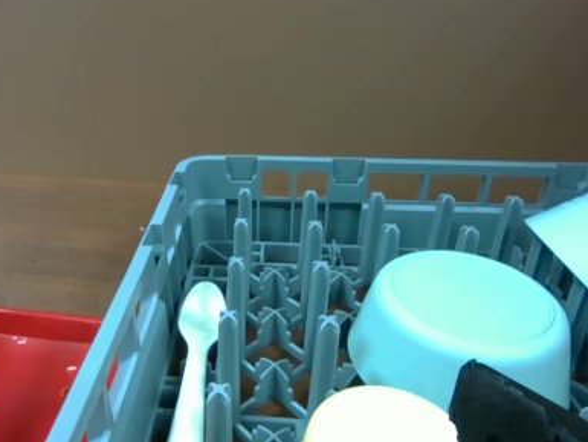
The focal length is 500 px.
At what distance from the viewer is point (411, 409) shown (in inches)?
7.22

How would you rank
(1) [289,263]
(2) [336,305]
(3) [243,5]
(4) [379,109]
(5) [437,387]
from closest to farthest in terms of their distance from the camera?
(5) [437,387]
(2) [336,305]
(1) [289,263]
(3) [243,5]
(4) [379,109]

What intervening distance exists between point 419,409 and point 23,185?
1.946ft

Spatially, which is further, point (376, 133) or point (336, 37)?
point (376, 133)

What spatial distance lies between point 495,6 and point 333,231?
0.302m

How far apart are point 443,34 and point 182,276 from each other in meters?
0.387

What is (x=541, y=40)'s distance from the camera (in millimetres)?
561

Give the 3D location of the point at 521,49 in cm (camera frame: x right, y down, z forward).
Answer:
(24.1, -18.4, 56.6)

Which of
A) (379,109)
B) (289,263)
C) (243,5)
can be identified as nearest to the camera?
(289,263)

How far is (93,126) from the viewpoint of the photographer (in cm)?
61.1

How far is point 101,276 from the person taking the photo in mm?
445

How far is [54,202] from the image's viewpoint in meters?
0.572

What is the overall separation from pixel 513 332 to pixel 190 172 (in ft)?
0.899

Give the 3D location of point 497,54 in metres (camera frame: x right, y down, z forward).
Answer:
(0.218, -0.181, 0.568)

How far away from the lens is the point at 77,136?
24.33 inches

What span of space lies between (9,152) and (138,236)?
277 millimetres

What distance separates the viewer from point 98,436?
21.6cm

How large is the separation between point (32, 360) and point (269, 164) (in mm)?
248

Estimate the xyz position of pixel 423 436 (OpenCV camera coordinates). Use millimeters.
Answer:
(42, 71, 173)

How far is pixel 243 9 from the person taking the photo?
1.791ft

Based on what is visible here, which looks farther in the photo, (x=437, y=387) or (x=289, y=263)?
(x=289, y=263)

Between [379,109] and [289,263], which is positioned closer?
[289,263]

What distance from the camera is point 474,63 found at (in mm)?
572
